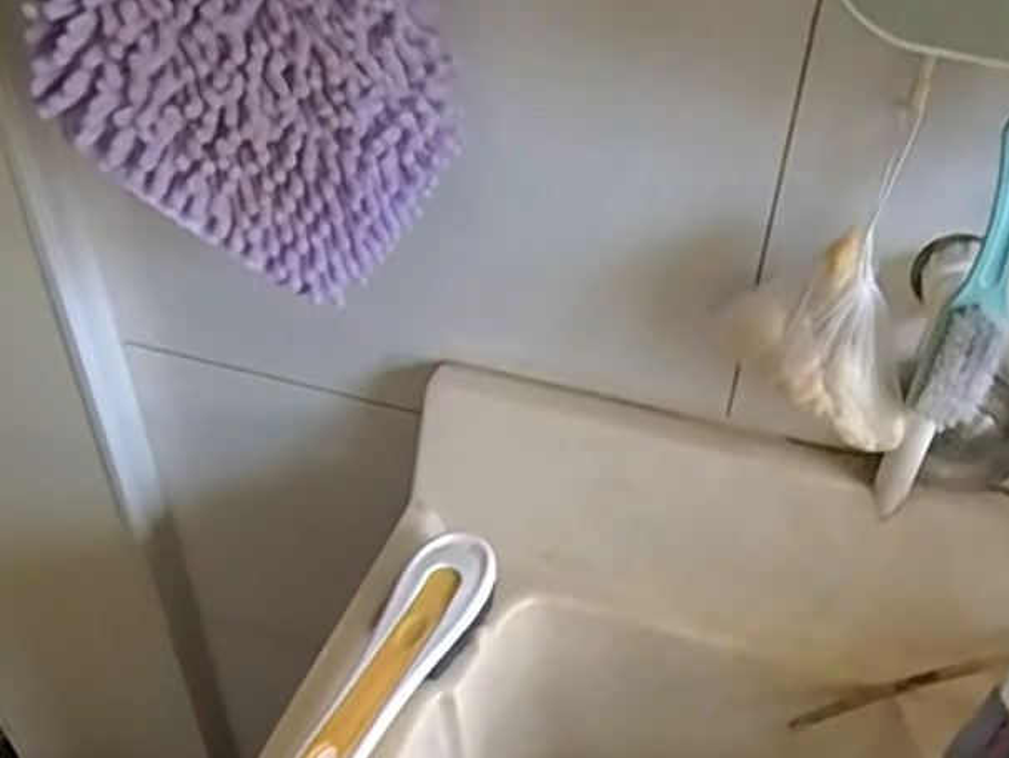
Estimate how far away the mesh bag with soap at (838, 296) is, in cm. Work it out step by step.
Edge pixels: (921, 58), (889, 452)
True size ≈ 18.9 cm
Size in the image = sqrt((921 - 889)^2 + (452 - 58)^2) = 395 px
Focal length ≈ 1020 px
Distance = focal length * true size / size in the image = 1020 * 18.9 / 395 = 48.8 cm
